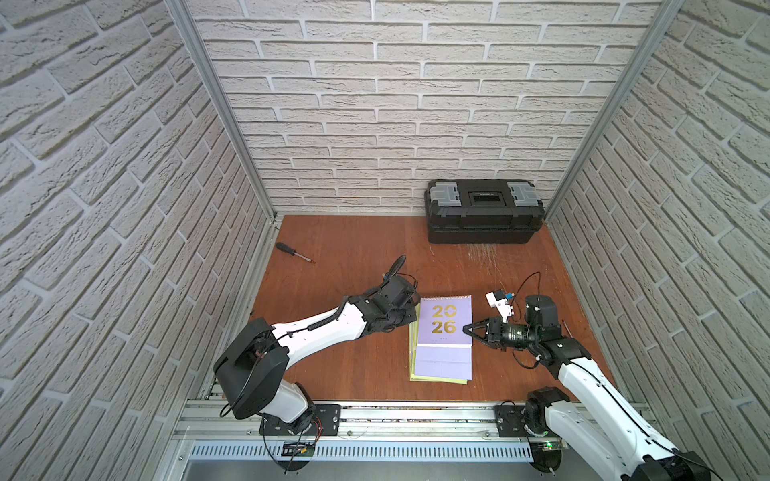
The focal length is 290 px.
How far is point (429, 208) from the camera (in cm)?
105.8
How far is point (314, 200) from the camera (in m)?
1.22
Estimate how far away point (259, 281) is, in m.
1.04
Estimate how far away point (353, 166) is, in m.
1.10
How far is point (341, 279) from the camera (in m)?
1.03
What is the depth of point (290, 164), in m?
1.09
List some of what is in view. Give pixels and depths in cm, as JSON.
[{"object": "black handled screwdriver", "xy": [280, 245], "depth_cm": 111.0}, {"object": "black plastic toolbox", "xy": [458, 211], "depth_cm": 101.5}]
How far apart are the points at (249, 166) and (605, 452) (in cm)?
123.7
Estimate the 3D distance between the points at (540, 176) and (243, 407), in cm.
117.8
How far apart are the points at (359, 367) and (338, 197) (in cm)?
68.2
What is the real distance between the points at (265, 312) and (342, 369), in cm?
33.0
